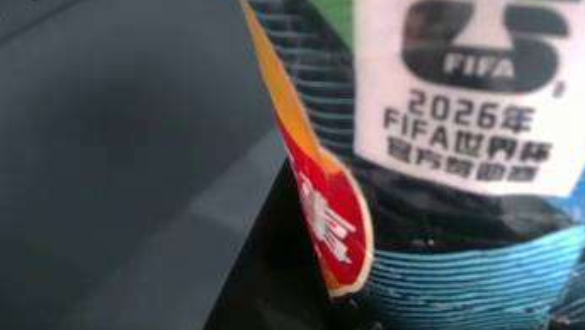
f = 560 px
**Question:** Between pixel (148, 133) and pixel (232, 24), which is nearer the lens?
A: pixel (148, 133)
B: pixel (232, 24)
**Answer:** A: pixel (148, 133)

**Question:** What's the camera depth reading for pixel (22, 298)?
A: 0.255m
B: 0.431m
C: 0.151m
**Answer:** A: 0.255m

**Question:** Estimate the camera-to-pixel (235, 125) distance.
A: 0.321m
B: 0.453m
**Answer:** A: 0.321m

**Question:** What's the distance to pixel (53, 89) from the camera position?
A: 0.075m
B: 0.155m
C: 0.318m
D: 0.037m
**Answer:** C: 0.318m

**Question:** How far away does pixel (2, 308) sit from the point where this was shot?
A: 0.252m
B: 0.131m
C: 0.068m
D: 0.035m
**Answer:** A: 0.252m

